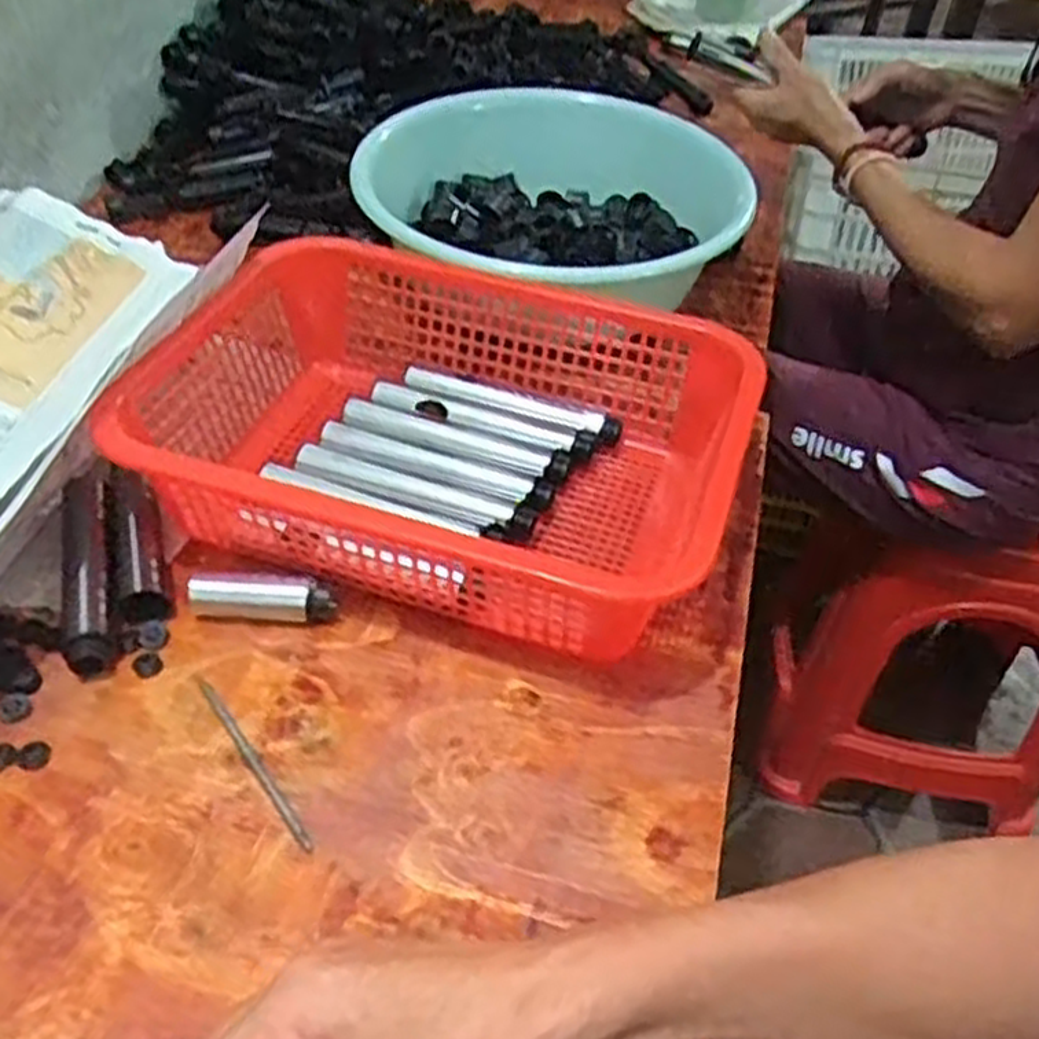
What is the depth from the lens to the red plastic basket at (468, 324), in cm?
61.2
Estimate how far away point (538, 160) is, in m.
0.72
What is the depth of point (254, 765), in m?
0.49
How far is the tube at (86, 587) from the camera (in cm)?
56.5
